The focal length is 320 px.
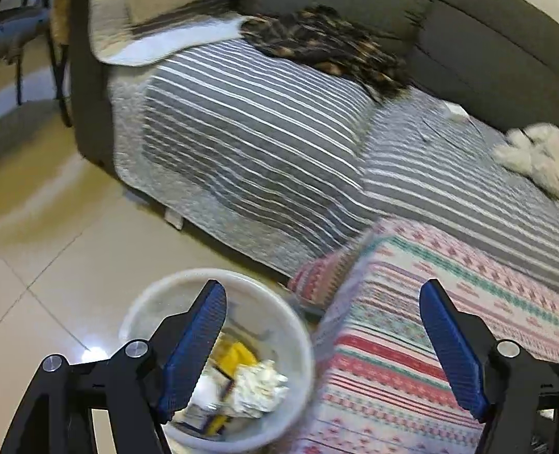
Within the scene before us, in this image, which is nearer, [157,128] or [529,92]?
[157,128]

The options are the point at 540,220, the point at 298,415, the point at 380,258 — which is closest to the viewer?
the point at 298,415

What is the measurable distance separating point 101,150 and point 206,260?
0.416 metres

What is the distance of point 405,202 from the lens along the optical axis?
0.458 m

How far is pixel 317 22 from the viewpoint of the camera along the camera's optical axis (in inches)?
26.48

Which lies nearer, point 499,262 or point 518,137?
point 499,262

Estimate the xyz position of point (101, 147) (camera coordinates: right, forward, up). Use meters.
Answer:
(-0.475, 0.732, 0.195)

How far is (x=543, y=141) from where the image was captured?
1.922 feet

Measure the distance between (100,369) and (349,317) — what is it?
30.5 centimetres

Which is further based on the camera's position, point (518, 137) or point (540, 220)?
point (518, 137)

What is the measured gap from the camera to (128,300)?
0.609m

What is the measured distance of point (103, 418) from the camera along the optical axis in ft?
1.462

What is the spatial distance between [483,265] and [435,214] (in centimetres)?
11.1

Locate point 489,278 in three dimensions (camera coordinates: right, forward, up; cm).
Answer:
(30.7, 39.6, -8.2)

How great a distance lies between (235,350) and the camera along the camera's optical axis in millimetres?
427

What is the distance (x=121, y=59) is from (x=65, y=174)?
440 millimetres

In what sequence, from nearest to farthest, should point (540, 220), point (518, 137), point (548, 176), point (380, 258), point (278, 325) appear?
1. point (278, 325)
2. point (380, 258)
3. point (540, 220)
4. point (548, 176)
5. point (518, 137)

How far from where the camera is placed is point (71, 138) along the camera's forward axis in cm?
87.5

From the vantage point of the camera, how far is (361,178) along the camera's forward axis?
0.476 metres

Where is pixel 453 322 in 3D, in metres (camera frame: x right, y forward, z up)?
(0.054, 0.088, -0.032)

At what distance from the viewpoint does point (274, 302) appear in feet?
1.104

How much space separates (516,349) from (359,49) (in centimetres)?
75.6

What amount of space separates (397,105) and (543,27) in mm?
628
